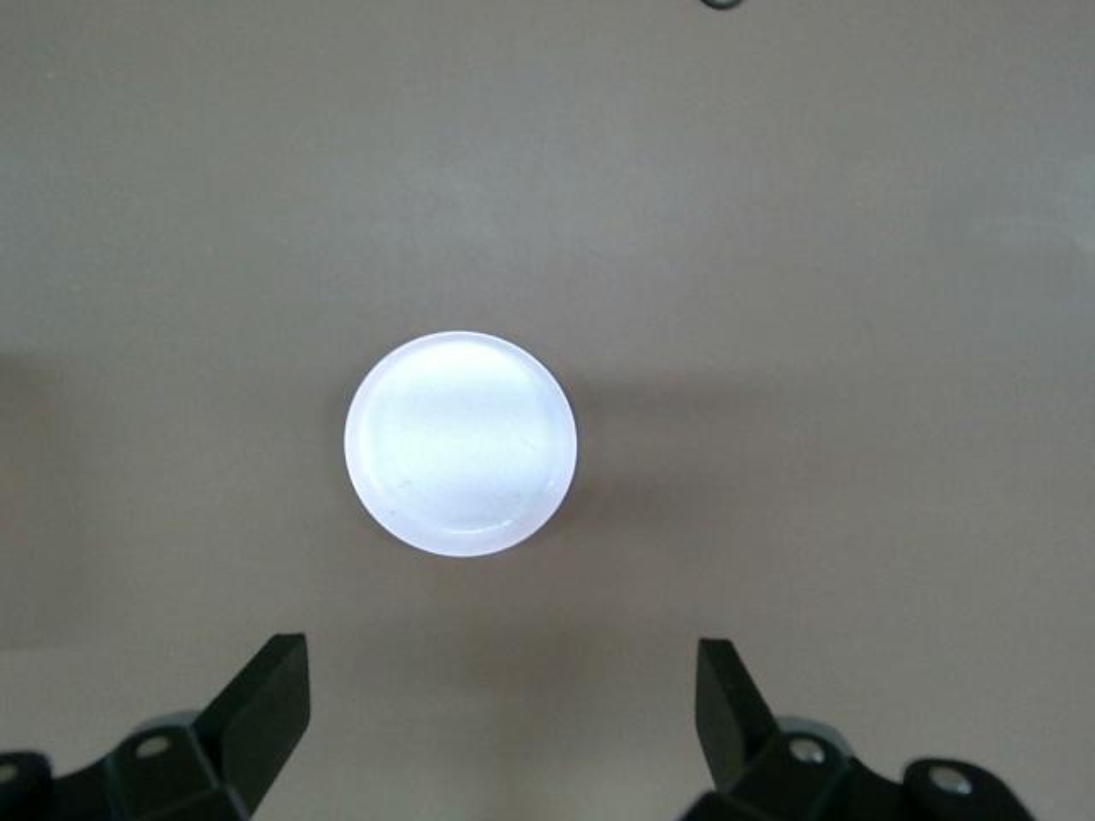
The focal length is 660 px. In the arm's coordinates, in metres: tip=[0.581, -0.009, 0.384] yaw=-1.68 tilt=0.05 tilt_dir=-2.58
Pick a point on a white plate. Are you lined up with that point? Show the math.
White plate: at (461, 438)
Where the gripper would land: (519, 415)
Offset right in the image ~ -0.048 m
Offset up in the image ~ -0.018 m
Image right, in the arm's axes = (cos(yaw), sin(yaw)) = (cos(-1.68), sin(-1.68)) = (-0.109, -0.994)
Image up, in the arm's axes = (-sin(yaw), cos(yaw)) = (0.994, -0.109)
Move = offset right * image right + offset up * image up = -0.048 * (-0.109, -0.994) + (-0.018) * (0.994, -0.109) = (-0.013, 0.050) m
New position = tip + move = (0.581, -0.009) + (-0.013, 0.050) = (0.568, 0.041) m
Distance to move = sqrt((-0.013)**2 + 0.050**2) = 0.052 m
Lined up (within 0.02 m)? 0.052 >= 0.02, so no
